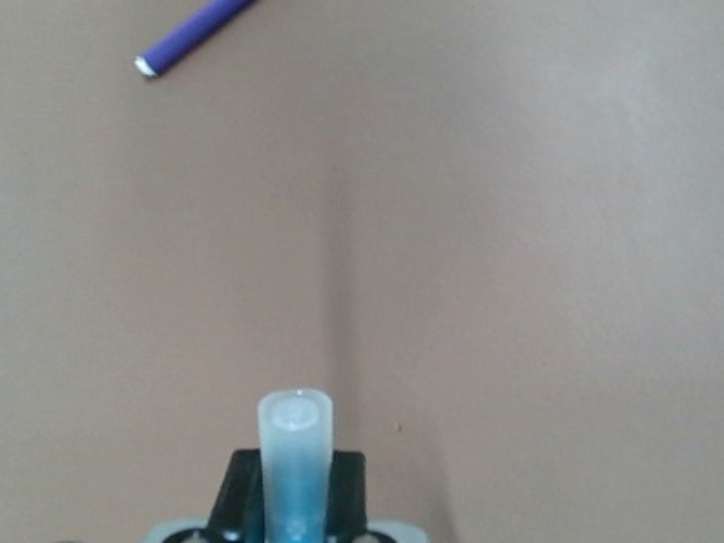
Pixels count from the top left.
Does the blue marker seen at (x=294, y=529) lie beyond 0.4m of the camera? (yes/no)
no
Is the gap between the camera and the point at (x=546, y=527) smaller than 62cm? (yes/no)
yes
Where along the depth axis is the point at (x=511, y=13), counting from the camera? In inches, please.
16.2in
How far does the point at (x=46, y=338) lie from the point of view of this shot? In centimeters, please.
46.1cm
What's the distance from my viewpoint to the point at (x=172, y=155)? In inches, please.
18.2in
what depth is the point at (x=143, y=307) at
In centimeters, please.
44.4cm
